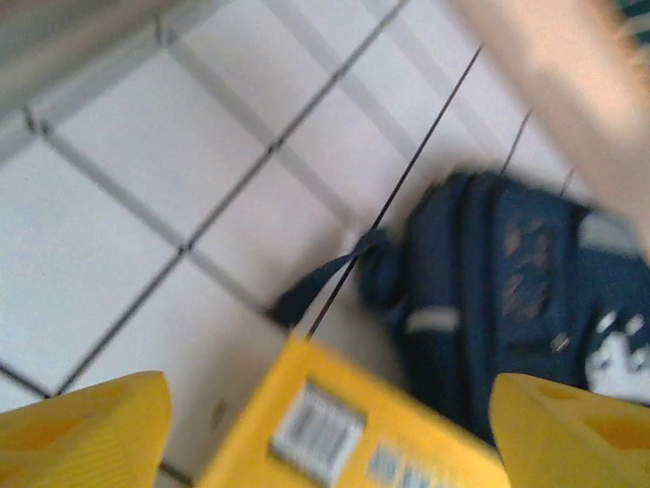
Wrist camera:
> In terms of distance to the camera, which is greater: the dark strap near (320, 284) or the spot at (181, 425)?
dark strap near (320, 284)
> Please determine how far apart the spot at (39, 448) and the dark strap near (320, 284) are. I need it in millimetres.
213
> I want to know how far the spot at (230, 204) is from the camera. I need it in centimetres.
26.3
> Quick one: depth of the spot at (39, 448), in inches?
2.4
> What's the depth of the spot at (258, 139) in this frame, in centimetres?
28.3
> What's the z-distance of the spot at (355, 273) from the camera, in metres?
0.302
